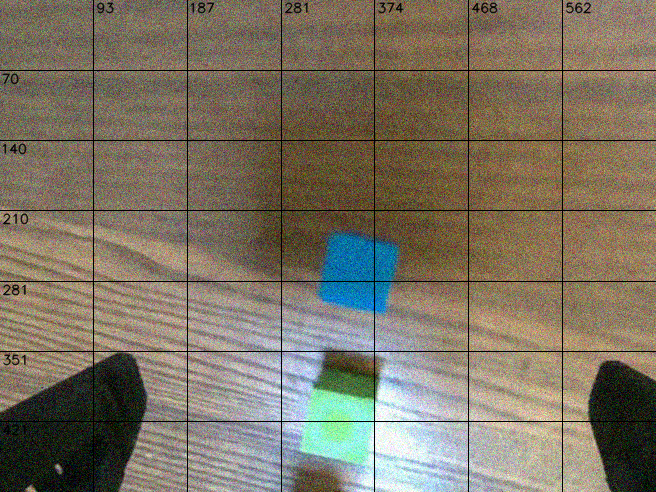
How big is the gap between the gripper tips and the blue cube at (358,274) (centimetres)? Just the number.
8.7
